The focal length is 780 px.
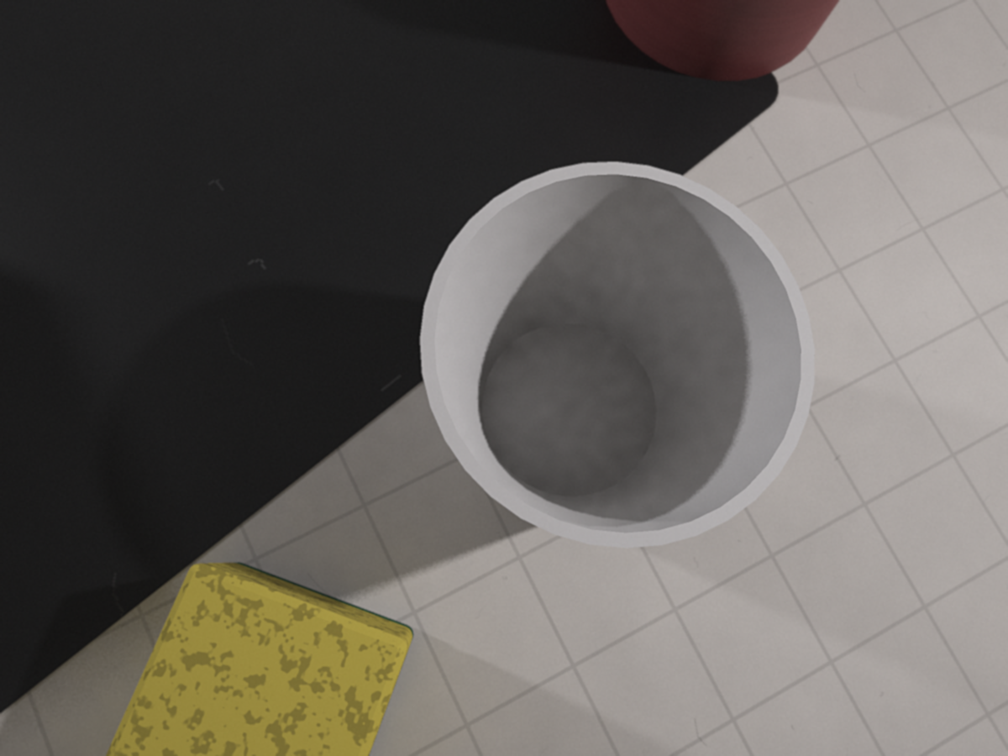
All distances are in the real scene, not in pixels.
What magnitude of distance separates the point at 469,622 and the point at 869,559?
0.406ft

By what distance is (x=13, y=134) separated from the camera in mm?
251

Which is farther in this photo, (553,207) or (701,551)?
(701,551)

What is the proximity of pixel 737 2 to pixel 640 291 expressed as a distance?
0.315 feet

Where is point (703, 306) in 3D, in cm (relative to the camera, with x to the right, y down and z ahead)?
(5.2, -1.9, 20.3)

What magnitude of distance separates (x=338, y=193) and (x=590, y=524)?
0.478 ft

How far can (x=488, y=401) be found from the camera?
0.238 m

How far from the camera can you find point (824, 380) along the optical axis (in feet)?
0.823

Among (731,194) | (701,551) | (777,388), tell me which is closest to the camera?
(777,388)

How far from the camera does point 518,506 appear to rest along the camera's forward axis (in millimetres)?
158

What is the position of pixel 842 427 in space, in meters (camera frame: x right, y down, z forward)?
(0.108, 0.016, 0.248)

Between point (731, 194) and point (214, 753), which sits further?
point (731, 194)

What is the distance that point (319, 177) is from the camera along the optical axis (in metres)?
0.255

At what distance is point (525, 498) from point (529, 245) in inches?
2.53

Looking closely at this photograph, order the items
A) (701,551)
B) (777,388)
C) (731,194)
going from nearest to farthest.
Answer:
1. (777,388)
2. (701,551)
3. (731,194)

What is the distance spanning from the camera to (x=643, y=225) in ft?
0.631

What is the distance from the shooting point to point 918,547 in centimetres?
24.1

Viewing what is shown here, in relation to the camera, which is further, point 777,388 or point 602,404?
point 602,404

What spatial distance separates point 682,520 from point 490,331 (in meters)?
0.082

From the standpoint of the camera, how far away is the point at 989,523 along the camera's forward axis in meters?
0.244

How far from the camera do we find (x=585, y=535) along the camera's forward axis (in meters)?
0.158

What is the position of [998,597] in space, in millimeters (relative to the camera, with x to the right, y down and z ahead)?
(151, 67, 239)

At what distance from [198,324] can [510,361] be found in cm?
9.7
